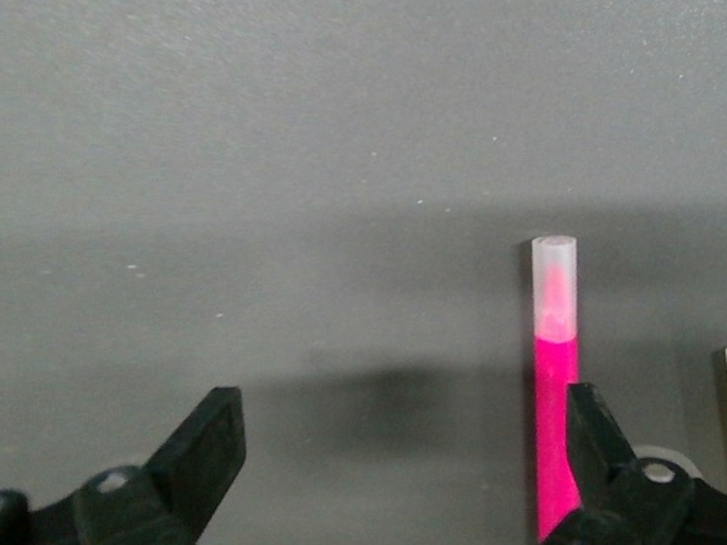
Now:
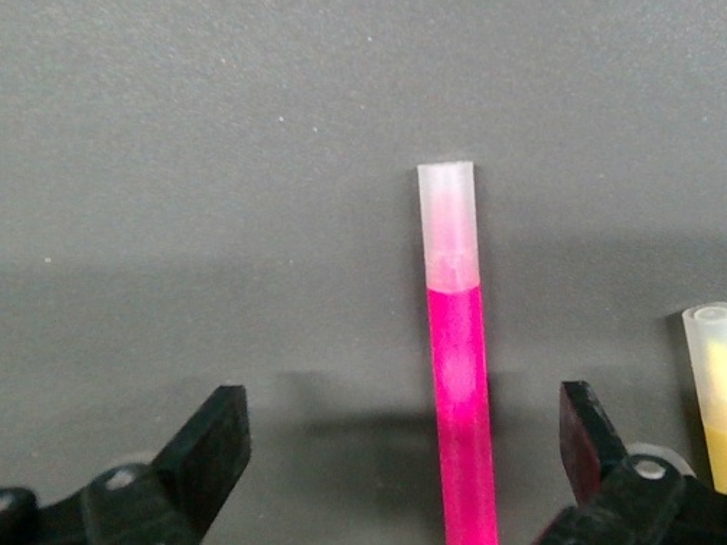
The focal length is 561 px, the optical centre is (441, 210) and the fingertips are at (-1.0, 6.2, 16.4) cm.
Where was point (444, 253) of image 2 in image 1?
[554, 311]
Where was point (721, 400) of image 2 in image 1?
out of view
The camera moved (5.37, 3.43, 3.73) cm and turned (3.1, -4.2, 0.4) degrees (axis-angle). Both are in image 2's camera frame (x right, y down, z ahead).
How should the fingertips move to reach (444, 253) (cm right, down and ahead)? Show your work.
Same point in image 1: (554, 311)
Lens distortion: small
Without the rotation = (554, 311) rotated by (-3.1, 4.2, -0.4) degrees = (600, 344)
Disparity in x = 600 - 444 = 156 px
Pixels from centre = 600 - 441 = 159 px
Depth = (focal length * move right - pixels from centre * move ahead) / disparity = (561 * 5.37 - 159 * 3.73) / 156 = (3012.57 - 593.07) / 156 = 2419.5 / 156 = 15.5 cm
Right of the camera = (x - centre x) * depth / focal length = (444 - 441) * 15.5 / 561 = 0.1 cm
Down from the camera = (y - centre y) * depth / focal length = (253 - 210) * 15.5 / 561 = 1.2 cm
Offset = (right, down, depth) - fingertips = (0.1, 1.2, 15.5) - (-1.0, 6.2, 16.4) = (1.1, -5.0, -0.9) cm
Would closing now pinch that exact spot? no
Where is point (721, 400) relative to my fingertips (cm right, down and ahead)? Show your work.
Same point in image 1: out of view, so can't triangulate
Depth by eye: about 15.9 cm
Right of the camera = (x - centre x) * depth / focal length = (721 - 441) * 15.9 / 561 = 7.9 cm
Down from the camera = (y - centre y) * depth / focal length = (400 - 210) * 15.9 / 561 = 5.4 cm
Offset = (right, down, depth) - fingertips = (7.9, 5.4, 15.9) - (-1.0, 6.2, 16.4) = (8.9, -0.8, -0.5) cm
Would closing now pinch that exact spot? no
